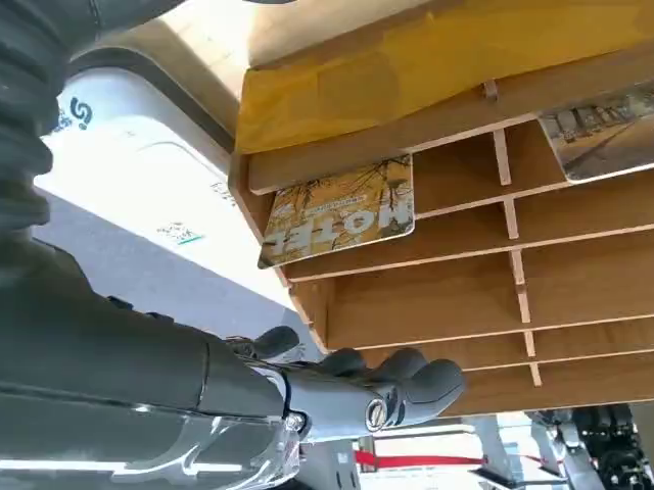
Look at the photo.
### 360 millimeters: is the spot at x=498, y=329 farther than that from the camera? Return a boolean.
False

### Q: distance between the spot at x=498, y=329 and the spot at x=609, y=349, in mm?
About 55 millimeters.

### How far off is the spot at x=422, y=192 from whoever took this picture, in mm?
About 174 millimeters.

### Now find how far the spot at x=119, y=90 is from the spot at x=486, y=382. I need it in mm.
About 232 millimeters.

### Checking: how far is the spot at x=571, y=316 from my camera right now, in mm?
About 193 millimeters.

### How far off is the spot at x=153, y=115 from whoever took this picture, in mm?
About 195 millimeters.

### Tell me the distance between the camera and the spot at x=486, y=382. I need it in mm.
About 242 millimeters.

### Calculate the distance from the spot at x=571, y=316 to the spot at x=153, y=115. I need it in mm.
About 205 millimeters.

